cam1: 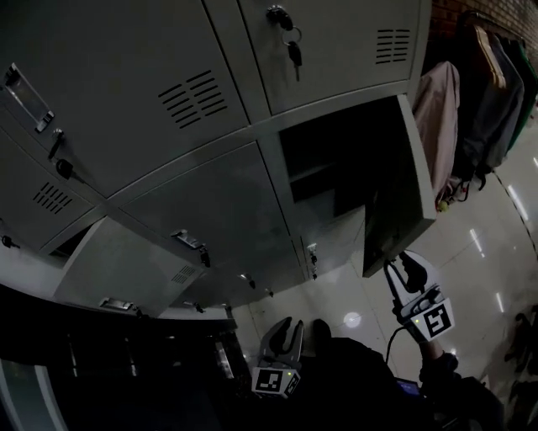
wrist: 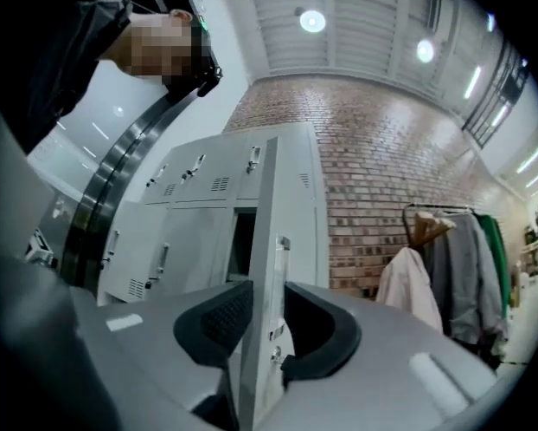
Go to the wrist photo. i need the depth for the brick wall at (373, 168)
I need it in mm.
It's roughly 917 mm from the lens.

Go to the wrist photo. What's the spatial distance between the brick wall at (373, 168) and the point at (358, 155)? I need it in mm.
Somewhere around 176 mm.

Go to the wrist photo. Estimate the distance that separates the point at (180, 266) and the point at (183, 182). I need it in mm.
That's roughly 380 mm.

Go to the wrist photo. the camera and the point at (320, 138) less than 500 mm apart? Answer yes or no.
no

